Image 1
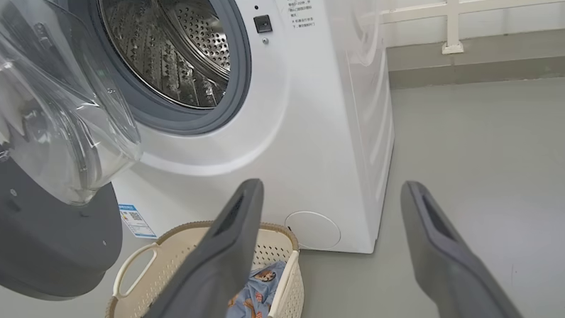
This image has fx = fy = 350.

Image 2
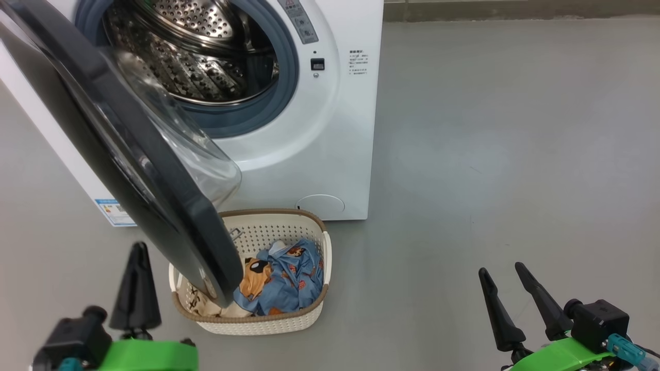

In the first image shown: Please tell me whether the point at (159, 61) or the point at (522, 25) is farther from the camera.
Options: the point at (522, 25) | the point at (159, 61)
the point at (522, 25)
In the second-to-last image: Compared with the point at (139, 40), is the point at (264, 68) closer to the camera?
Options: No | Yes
Yes
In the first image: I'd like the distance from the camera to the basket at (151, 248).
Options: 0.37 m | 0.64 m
0.64 m
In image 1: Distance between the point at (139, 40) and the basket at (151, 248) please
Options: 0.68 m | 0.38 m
0.38 m
